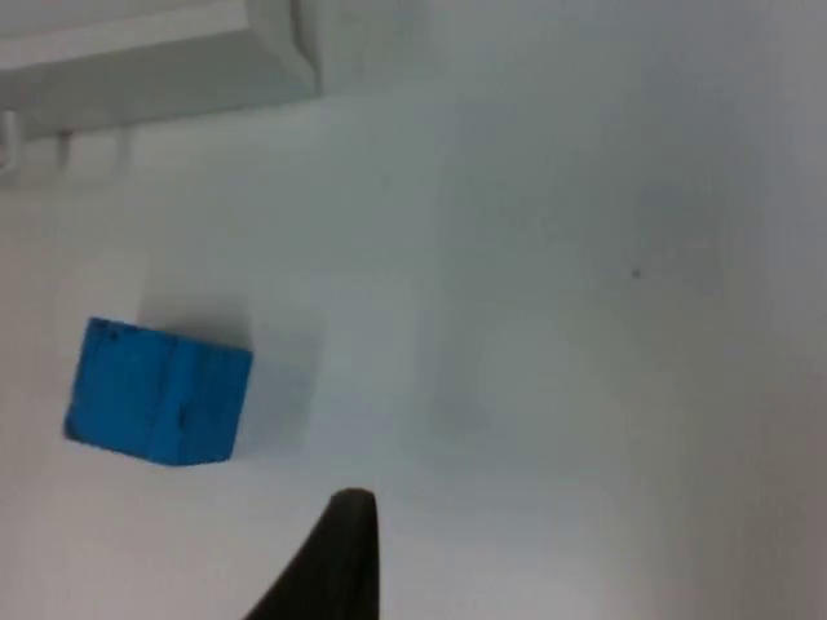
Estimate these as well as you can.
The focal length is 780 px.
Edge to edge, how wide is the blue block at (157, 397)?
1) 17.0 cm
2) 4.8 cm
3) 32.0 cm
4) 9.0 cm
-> 2)
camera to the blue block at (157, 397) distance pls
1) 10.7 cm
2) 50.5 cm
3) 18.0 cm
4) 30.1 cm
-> 4)
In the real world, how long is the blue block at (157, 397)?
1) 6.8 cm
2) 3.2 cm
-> 1)
